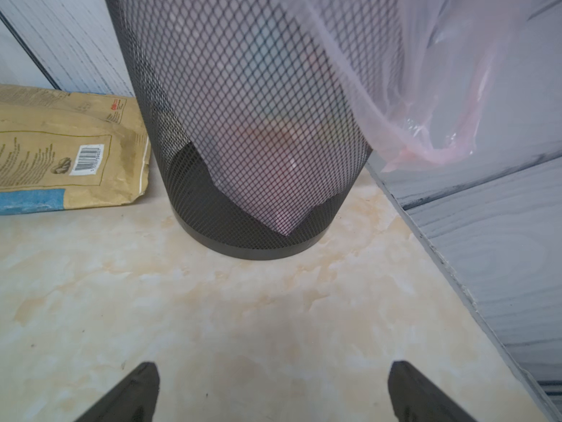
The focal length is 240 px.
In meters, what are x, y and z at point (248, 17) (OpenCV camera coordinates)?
(-0.012, -0.067, 0.093)

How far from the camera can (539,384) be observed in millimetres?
192

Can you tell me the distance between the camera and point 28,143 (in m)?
0.223

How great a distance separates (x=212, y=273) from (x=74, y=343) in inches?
3.76

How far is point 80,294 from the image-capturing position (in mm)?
168

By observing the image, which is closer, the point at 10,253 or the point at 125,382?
the point at 125,382

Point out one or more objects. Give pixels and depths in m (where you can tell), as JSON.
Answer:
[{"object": "mesh trash bin", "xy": [253, 147]}, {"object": "tan paper bag", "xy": [24, 147], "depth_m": 0.220}]

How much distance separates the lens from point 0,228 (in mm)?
186

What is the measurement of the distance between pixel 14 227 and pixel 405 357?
1.059 feet

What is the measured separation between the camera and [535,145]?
23.5 centimetres

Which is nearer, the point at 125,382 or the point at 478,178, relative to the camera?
the point at 125,382

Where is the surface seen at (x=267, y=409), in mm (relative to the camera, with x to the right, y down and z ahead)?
(-9, 115, 146)

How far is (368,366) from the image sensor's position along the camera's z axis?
174mm

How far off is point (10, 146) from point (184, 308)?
0.220m

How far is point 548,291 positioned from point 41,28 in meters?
0.546

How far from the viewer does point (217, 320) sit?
0.174 m

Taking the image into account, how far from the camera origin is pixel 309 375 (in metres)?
0.163

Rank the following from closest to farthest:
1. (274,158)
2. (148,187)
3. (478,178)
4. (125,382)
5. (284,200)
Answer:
(125,382) → (274,158) → (284,200) → (148,187) → (478,178)
